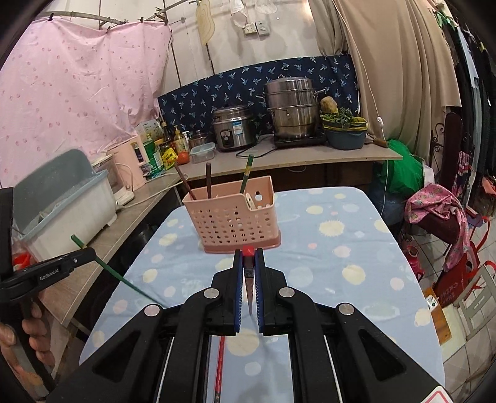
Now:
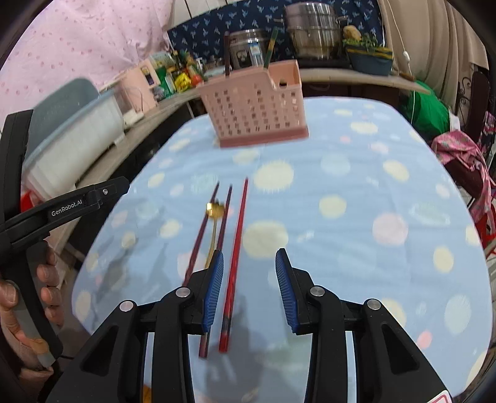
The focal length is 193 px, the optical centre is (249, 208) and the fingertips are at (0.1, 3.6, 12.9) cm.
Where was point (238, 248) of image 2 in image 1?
[223, 348]
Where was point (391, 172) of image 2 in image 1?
[349, 277]
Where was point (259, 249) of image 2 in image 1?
[240, 350]
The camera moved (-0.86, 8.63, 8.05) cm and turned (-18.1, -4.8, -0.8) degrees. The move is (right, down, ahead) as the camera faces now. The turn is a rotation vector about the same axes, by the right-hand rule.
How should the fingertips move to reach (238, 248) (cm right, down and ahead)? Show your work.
Match in image 1: (223, 348)
Lens distortion: too large to triangulate
Depth ≈ 22.3 cm
Right of the camera = (x - centre x) · depth / focal length = (238 - 249) · 22.3 / 193 = -1.3 cm
Down from the camera = (y - centre y) · depth / focal length = (248 - 208) · 22.3 / 193 = 4.6 cm
From the fingertips = (right, down, depth) - fingertips = (-1.3, 4.6, 22.3) - (0.1, 3.6, 12.9) = (-1.4, 1.0, 9.4) cm
Between the fingers? no
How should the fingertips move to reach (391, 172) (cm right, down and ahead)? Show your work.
Match in image 1: (349, 277)
Lens distortion: too large to triangulate
Depth ≈ 23.2 cm
Right of the camera ≈ 21.8 cm
Down from the camera ≈ -5.6 cm
From the fingertips = (right, down, depth) - fingertips = (21.8, -5.6, 23.2) - (0.1, 3.6, 12.9) = (21.7, -9.2, 10.3) cm
Between the fingers? no
